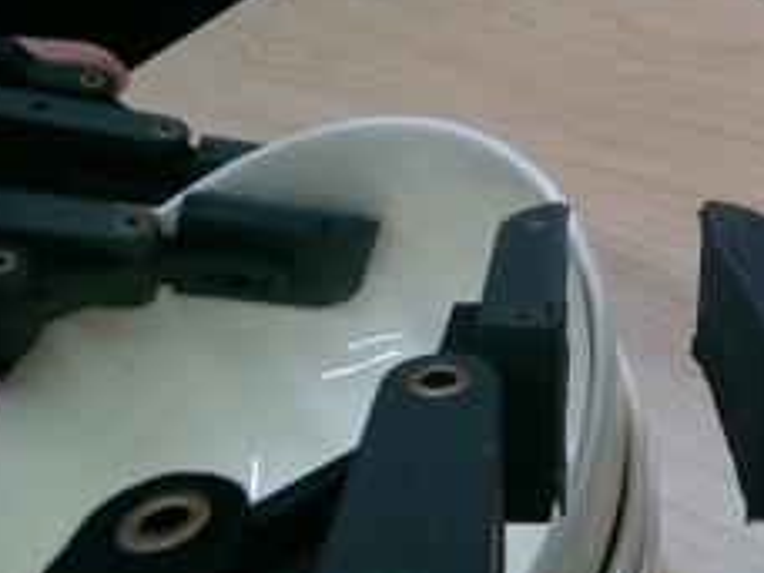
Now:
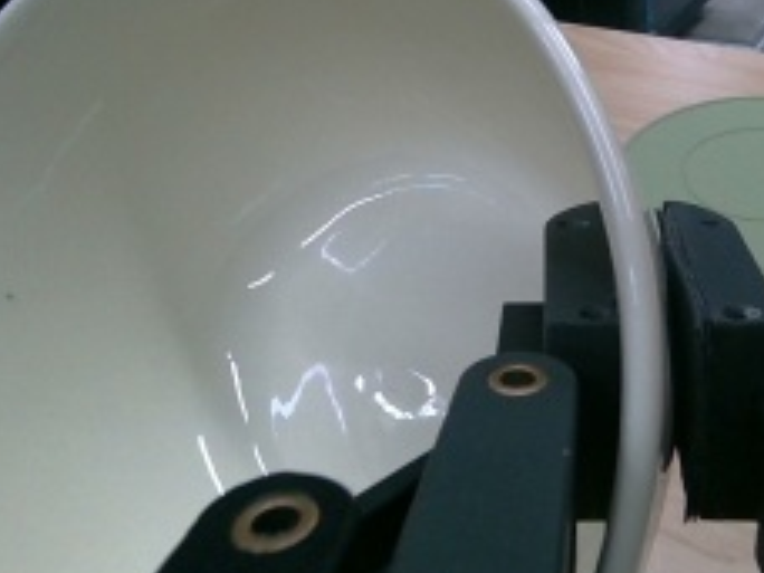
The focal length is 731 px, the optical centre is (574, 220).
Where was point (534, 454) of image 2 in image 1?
on the gripper
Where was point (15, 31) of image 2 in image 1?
out of view
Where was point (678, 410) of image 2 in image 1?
on the gripper
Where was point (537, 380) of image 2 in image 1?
on the gripper
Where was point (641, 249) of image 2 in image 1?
moved
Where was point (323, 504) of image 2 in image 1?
on the gripper
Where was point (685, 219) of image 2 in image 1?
on the gripper
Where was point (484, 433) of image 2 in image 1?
on the gripper
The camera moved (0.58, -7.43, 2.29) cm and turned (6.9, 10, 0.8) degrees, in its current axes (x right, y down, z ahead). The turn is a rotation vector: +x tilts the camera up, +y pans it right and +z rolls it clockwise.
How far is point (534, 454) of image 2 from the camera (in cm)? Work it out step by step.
Same point in image 1: it moves with the camera, so can't triangulate
Depth ≈ 6.1 cm
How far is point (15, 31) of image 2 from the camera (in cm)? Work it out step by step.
Same point in image 1: out of view, so can't triangulate
Depth ≈ 13.7 cm
